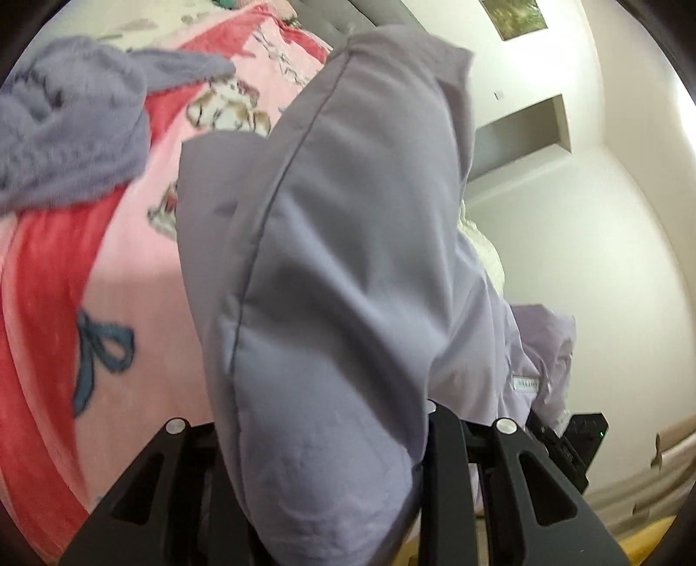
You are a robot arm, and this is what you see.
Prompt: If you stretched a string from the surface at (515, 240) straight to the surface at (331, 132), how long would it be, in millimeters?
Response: 3123 millimeters.

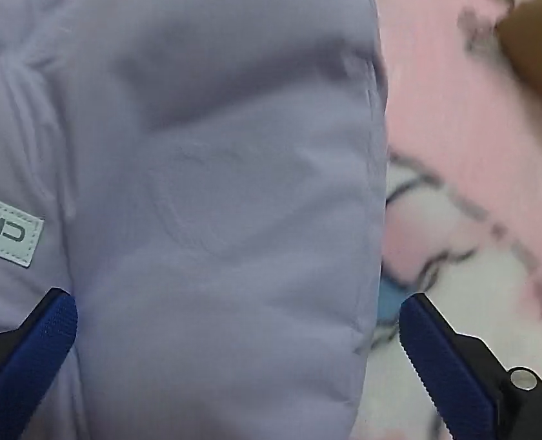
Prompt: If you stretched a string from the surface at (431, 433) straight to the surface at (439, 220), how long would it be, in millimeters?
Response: 112 millimeters.

